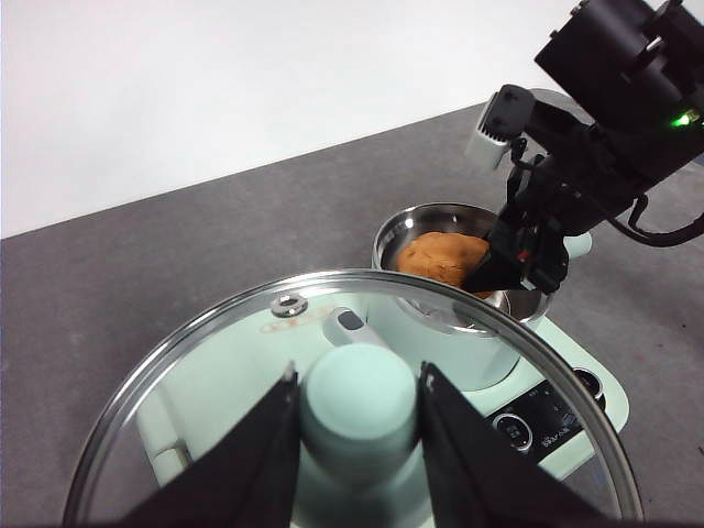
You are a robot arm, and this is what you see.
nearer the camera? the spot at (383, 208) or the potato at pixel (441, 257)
potato at pixel (441, 257)
